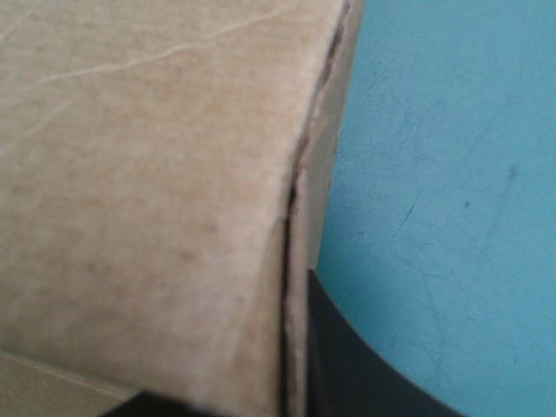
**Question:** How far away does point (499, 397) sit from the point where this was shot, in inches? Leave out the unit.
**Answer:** 10.7

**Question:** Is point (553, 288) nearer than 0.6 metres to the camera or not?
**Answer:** yes

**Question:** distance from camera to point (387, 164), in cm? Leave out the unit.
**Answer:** 30.9

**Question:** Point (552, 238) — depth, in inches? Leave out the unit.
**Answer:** 11.1

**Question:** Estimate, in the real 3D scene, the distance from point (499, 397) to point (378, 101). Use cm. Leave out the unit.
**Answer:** 21.2

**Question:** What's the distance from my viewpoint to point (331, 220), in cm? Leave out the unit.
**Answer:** 30.8

